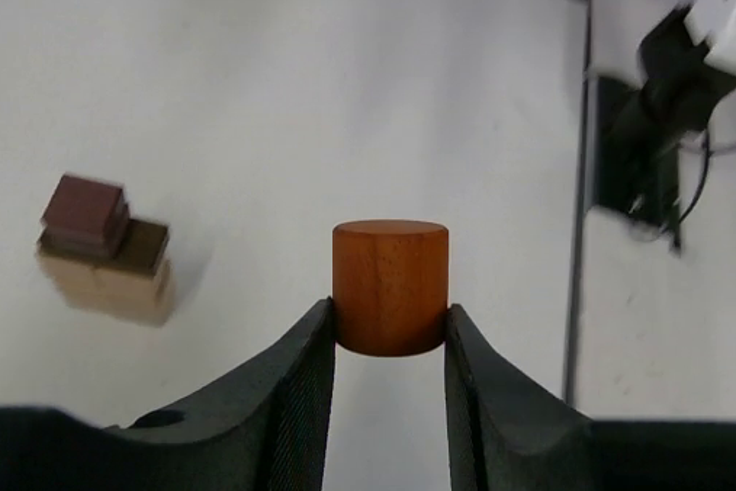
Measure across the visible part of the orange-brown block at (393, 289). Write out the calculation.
Real size: about 2.8 cm
Opposite edges: (333, 289), (447, 289)
Size in the image = 447 - 333 = 114 px
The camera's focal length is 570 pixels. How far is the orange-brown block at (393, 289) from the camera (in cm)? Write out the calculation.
Depth = focal length * real size / size in the image = 570 * 2.8 / 114 = 14.0 cm
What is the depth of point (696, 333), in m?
0.526
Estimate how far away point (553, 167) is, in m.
0.573
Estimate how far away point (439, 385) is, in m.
0.423
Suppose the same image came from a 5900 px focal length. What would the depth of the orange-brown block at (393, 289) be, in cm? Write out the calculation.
Depth = focal length * real size / size in the image = 5900 * 2.8 / 114 = 144.9 cm
